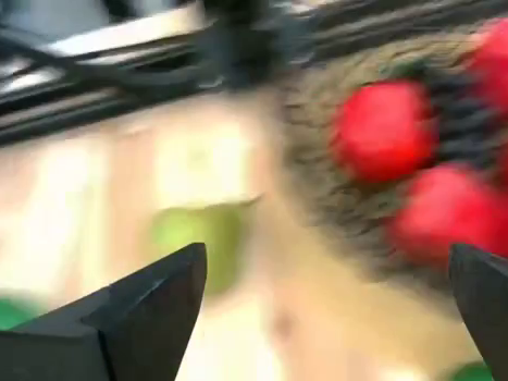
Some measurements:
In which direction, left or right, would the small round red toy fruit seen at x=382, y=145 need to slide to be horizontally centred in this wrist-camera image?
Left.
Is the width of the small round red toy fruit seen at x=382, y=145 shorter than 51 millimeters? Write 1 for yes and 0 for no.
0
